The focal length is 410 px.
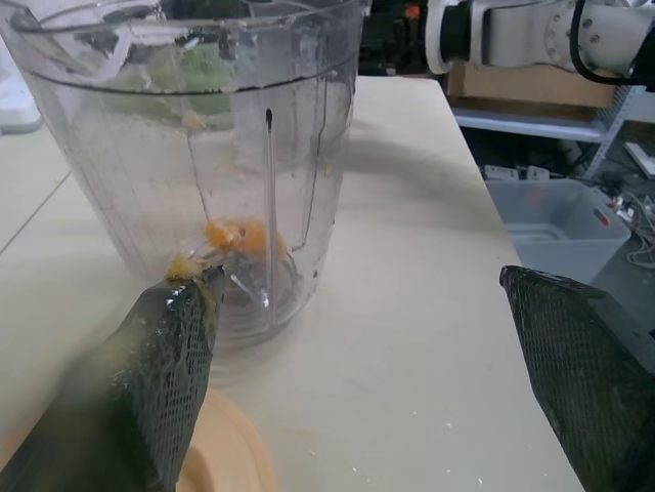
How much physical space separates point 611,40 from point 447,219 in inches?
6.71

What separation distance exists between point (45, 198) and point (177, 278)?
33.6 cm

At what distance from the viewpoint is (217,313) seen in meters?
0.091

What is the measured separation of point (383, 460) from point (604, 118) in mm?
1410

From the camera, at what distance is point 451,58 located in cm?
35.3

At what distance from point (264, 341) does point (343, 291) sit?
0.066m

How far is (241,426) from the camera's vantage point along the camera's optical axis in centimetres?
20.2

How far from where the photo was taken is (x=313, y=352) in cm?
24.3

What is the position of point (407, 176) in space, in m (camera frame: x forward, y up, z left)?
(0.395, 0.069, -0.081)

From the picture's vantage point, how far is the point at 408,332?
0.842 feet

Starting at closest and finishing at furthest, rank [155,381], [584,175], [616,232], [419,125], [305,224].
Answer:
1. [155,381]
2. [305,224]
3. [419,125]
4. [616,232]
5. [584,175]

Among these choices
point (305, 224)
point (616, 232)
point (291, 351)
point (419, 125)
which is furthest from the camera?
point (616, 232)

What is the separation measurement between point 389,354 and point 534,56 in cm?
26.8

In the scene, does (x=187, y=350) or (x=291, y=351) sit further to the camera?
(x=291, y=351)

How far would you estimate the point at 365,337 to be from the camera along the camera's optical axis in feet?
0.829

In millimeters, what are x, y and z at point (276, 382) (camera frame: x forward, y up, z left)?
(227, -76, 27)

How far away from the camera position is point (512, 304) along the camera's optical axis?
9.6 centimetres

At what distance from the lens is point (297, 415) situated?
0.699 feet

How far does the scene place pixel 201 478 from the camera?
6.76 inches

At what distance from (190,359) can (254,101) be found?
0.073 metres

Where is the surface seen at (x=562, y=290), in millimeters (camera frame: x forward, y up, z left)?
(77, -8, -46)

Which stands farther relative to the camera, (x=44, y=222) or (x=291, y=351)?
(x=44, y=222)

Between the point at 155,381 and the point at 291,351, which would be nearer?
the point at 155,381
